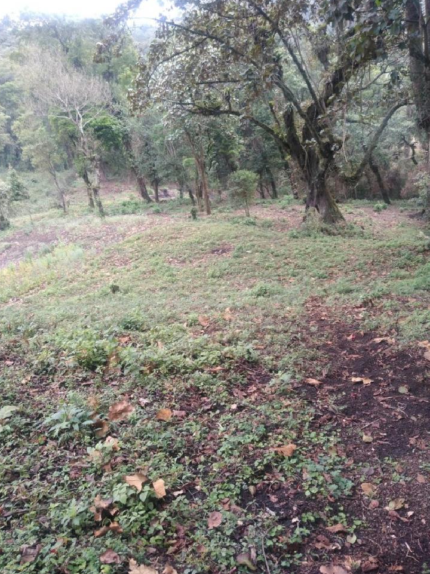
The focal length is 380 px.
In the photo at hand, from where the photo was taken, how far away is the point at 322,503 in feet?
8.19

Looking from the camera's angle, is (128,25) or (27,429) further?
(128,25)

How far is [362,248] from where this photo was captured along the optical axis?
33.1 feet

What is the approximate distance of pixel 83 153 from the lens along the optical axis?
24999mm

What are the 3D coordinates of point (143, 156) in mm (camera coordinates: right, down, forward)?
(-4810, -8818, 25749)

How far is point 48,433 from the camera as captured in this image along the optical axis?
11.0 ft

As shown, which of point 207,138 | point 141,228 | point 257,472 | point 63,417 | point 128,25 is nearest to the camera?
point 257,472

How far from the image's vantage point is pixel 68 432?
3318 mm

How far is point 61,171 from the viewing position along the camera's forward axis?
3956 centimetres

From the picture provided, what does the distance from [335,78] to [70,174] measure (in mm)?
34002

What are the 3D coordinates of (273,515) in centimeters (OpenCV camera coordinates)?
(38, 146, 245)

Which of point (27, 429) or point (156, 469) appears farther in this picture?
point (27, 429)

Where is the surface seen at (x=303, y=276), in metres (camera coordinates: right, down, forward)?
(1.95, -0.23, 8.46)

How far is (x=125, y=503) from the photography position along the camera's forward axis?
8.17 feet

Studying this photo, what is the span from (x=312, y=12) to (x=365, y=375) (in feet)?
25.0

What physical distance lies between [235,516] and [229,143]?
72.8 ft

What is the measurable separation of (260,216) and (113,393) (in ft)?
48.3

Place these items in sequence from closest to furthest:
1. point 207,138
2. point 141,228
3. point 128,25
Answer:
point 128,25 → point 141,228 → point 207,138

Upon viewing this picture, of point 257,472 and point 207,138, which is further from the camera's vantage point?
point 207,138

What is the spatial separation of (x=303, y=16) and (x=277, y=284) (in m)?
6.13

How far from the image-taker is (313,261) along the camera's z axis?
9453 millimetres

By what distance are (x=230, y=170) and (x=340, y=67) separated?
665 inches

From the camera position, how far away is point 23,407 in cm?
383
